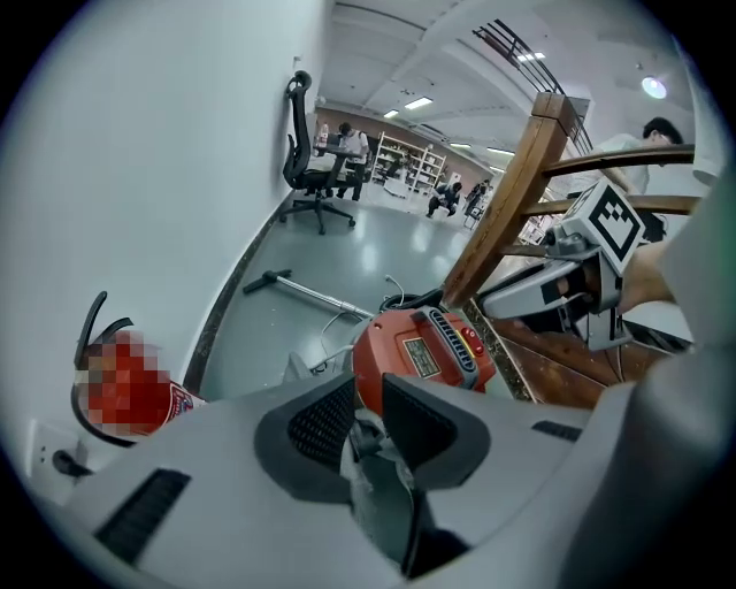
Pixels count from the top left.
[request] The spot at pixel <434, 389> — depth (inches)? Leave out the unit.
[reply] 3.1
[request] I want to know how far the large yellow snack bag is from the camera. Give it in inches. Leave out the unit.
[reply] Can't see any large yellow snack bag.
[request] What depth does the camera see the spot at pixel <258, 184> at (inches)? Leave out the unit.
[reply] 32.1
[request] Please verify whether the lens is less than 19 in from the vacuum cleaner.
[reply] Yes.
